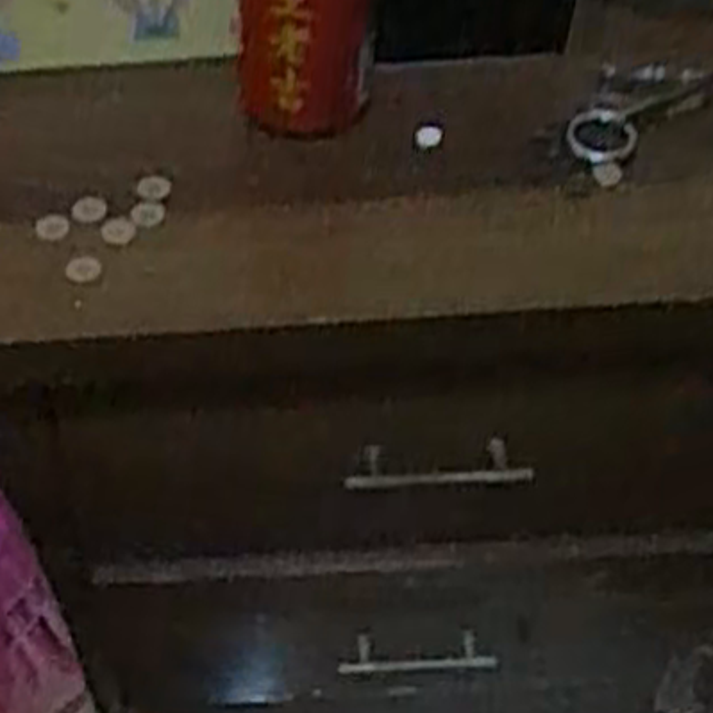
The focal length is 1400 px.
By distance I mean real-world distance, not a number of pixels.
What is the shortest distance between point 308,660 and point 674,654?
0.23m

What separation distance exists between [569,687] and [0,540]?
43.4 centimetres

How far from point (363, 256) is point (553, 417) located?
0.415 ft

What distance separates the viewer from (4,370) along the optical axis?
0.61m

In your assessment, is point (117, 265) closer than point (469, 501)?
Yes

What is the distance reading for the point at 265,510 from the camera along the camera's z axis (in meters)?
0.73

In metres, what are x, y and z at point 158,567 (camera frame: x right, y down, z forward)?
(-0.108, 0.116, 0.756)

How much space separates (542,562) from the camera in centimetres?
79.4

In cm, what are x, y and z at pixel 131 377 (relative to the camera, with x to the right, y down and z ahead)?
(-10.2, 0.9, 63.1)

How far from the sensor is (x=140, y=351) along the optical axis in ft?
2.02

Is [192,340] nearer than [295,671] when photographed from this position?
Yes

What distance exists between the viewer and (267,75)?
0.69 meters

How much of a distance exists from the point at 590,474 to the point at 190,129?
270 mm

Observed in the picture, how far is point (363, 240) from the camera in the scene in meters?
0.64

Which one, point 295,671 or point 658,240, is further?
point 295,671

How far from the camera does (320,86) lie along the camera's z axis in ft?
2.21

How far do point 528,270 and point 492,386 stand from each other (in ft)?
0.18

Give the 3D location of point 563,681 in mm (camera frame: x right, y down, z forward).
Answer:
(133, 209, 901)

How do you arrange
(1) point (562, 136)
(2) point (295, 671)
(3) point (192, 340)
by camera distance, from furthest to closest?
(2) point (295, 671)
(1) point (562, 136)
(3) point (192, 340)

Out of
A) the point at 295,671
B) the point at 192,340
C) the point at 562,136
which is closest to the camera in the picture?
the point at 192,340

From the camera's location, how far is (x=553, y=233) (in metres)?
0.65

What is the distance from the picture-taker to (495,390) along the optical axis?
2.190 ft

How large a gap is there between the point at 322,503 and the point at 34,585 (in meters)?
0.16
